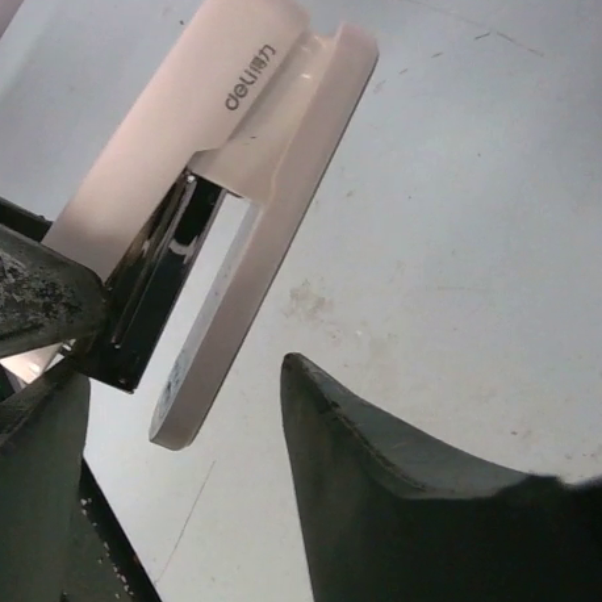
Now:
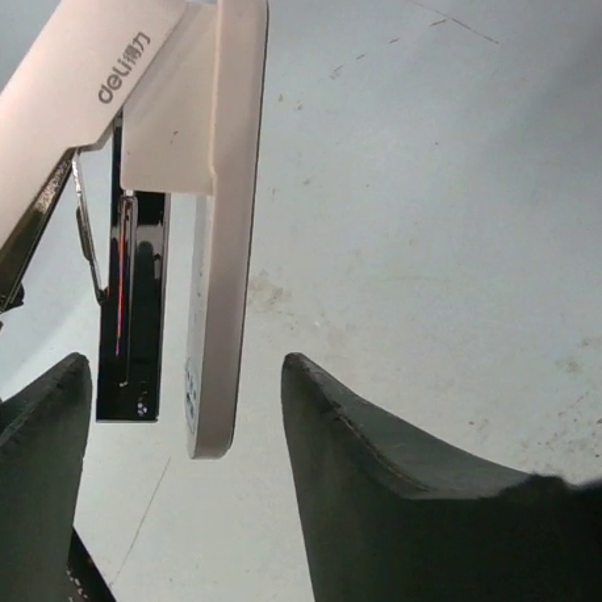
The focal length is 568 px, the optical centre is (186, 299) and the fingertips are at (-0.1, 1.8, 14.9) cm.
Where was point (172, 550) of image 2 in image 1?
[215, 550]
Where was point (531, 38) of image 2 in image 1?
[575, 51]
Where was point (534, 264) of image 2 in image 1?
[579, 276]
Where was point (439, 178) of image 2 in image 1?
[481, 189]
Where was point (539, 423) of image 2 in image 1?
[584, 435]
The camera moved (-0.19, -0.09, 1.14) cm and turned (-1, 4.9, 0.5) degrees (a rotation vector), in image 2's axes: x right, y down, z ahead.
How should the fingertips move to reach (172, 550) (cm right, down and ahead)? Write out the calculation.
In image 1: (215, 550)
Lens distortion: small
With the camera's turn undone = (215, 550) rotated by (1, -4.9, -0.5) degrees = (168, 538)
Shift in y = 538 − 550 = -12 px
Pixels from centre = 538 − 299 = 239 px
Depth = (focal length × move down − pixels from centre × move ahead) / shift = (568 × (-0.09) − 239 × 1.14) / (-12) = (-51.12 − 272.46) / (-12) = -323.58 / (-12) = 27.0 cm
Right of the camera = (x − centre x) × depth / focal length = (172 − 186) × 27.0 / 568 = -0.7 cm
Down from the camera = (y − centre y) × depth / focal length = (550 − 299) × 27.0 / 568 = 11.9 cm
From the fingertips = (right, down, depth) − fingertips = (-0.7, 11.9, 27.0) − (-0.1, 1.8, 14.9) = (-0.6, 10.1, 12.1) cm
Between the fingers? no
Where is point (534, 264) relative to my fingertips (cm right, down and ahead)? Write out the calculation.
In image 1: (579, 276)
Lens distortion: small
With the camera's turn undone = (579, 276) rotated by (1, -4.9, -0.5) degrees = (511, 264)
Shift in x = 511 − 534 = -23 px
Pixels from centre = 511 − 186 = 325 px
Depth = (focal length × move right − pixels from centre × move ahead) / shift = (568 × (-0.19) − 325 × 1.14) / (-23) = (-107.92 − 370.5) / (-23) = -478.42 / (-23) = 20.8 cm
Right of the camera ≈ 12.9 cm
Down from the camera ≈ -1.3 cm
From the fingertips = (right, down, depth) − fingertips = (12.9, -1.3, 20.8) − (-0.1, 1.8, 14.9) = (13.0, -3.1, 5.9) cm
Between the fingers? no
